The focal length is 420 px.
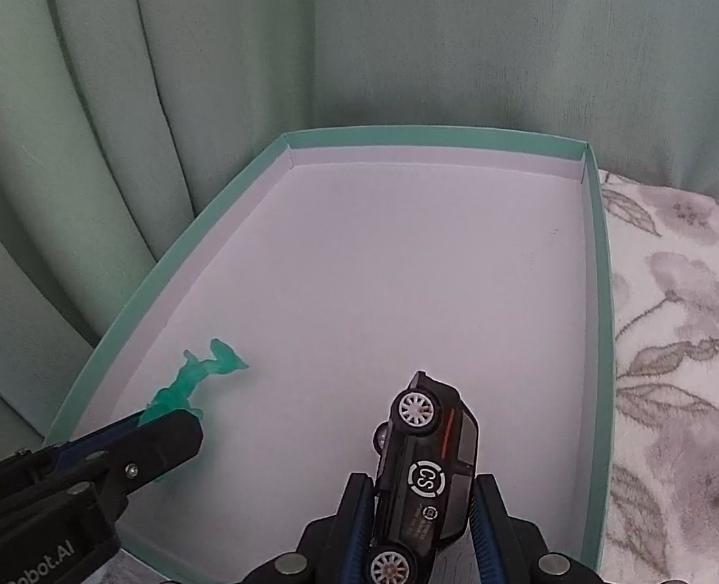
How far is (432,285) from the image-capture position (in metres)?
0.208

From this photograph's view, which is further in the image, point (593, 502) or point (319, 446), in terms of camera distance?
point (319, 446)

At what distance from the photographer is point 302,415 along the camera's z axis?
0.170 m

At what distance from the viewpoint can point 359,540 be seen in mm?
83

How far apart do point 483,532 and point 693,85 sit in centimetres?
28.6

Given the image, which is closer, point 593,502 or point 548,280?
point 593,502

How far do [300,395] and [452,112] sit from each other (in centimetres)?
23.1

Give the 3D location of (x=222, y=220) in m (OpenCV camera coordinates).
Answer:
(-0.094, -0.052, 0.275)

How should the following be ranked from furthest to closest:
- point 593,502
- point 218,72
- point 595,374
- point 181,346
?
1. point 218,72
2. point 181,346
3. point 595,374
4. point 593,502

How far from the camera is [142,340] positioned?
220 mm

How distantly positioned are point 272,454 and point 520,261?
6.09 inches

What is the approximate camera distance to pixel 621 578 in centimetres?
9.5

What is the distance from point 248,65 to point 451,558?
12.47 inches

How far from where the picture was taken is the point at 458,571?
4.42 inches

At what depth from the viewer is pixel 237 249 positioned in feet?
0.890

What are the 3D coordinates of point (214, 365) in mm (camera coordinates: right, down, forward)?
(-64, 30, 174)

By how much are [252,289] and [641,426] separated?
0.210 metres

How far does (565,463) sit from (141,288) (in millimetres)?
230

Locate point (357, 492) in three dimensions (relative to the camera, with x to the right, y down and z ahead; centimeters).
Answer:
(-0.1, 5.0, 9.6)

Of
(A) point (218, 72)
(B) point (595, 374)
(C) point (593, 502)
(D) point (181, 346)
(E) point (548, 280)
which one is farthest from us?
(A) point (218, 72)

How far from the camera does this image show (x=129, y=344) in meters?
0.211

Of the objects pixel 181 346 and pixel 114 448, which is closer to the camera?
pixel 114 448

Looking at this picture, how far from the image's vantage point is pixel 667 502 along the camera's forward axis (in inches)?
4.26
